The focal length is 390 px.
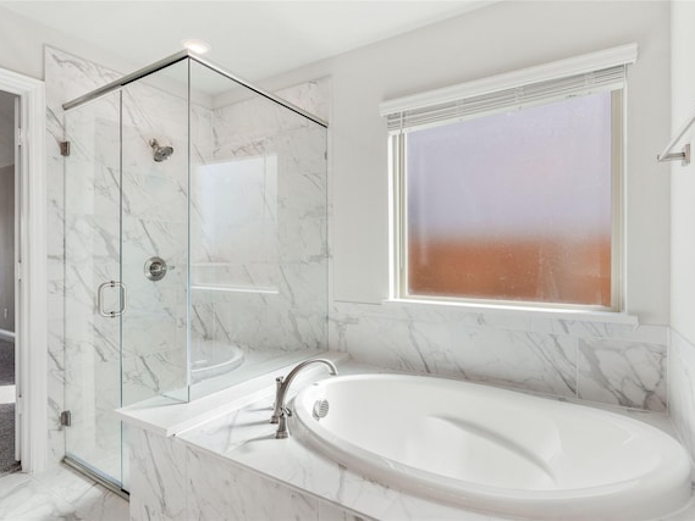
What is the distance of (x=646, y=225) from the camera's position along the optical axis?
1663 mm

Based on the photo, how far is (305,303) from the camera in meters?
2.51

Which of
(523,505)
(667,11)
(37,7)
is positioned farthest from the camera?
(37,7)

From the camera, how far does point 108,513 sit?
6.01 feet

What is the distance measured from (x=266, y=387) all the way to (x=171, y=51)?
216 cm

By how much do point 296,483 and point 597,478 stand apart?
109cm

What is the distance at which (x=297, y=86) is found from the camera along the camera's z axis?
2675 millimetres

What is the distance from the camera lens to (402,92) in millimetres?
2283

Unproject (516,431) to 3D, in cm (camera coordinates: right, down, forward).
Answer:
(75, 76, 170)

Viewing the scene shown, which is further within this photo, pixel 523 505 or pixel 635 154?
pixel 635 154

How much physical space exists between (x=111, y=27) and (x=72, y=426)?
228 centimetres

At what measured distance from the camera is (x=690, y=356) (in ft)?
4.29

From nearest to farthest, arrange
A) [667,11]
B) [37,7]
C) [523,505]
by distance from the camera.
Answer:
[523,505] < [667,11] < [37,7]

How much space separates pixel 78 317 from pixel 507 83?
2688 mm

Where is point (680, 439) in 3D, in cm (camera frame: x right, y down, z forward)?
(125, 67, 141)

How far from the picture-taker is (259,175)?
229cm

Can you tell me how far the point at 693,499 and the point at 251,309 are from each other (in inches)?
79.2

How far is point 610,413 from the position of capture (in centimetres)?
153

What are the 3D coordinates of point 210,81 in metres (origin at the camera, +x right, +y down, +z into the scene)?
(-0.65, -0.86, 1.86)

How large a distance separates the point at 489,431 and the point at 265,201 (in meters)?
1.70

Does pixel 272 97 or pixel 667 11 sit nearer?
pixel 667 11

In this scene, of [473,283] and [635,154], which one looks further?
[473,283]

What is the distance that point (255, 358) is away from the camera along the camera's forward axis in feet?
7.27
